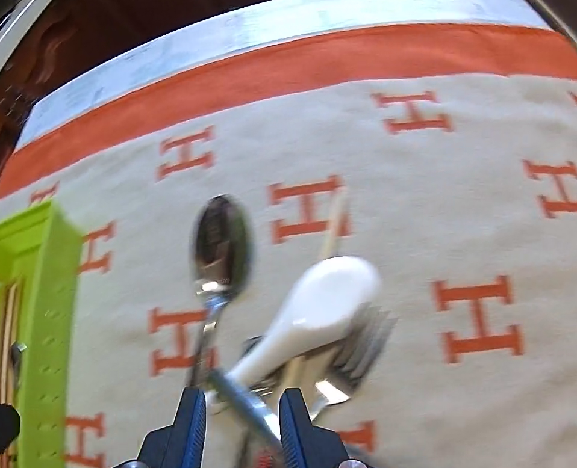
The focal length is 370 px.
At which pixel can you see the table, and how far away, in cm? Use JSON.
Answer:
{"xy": [526, 235], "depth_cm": 18.9}

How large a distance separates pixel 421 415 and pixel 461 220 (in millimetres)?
112

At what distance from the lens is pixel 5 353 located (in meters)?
0.24

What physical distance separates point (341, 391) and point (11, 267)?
32.0 centimetres

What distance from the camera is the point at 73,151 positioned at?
0.34m

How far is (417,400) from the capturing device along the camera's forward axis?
16.7 cm

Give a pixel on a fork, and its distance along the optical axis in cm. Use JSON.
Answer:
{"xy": [363, 337], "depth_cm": 18.6}

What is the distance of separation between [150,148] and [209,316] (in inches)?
6.49

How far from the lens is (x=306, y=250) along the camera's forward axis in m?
0.22

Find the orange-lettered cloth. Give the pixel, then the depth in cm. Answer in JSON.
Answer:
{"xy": [465, 151], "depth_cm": 22.2}

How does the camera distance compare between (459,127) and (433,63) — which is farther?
(433,63)

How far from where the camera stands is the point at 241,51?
333 mm

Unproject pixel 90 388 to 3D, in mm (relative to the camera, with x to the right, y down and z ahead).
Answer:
(-137, 103, 214)

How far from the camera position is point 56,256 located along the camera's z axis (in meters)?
0.23

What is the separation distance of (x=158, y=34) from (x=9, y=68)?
0.44 meters

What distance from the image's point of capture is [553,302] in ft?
0.55

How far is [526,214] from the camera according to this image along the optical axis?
0.638 feet

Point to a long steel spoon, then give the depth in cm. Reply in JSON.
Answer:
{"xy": [221, 247], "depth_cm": 21.1}

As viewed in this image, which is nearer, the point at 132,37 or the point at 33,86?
the point at 33,86

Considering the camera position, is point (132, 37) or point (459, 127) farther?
point (132, 37)

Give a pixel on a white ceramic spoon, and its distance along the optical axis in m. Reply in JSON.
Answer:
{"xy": [321, 307], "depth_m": 0.184}

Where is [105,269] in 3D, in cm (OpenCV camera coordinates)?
(-13.6, 2.3, 25.3)
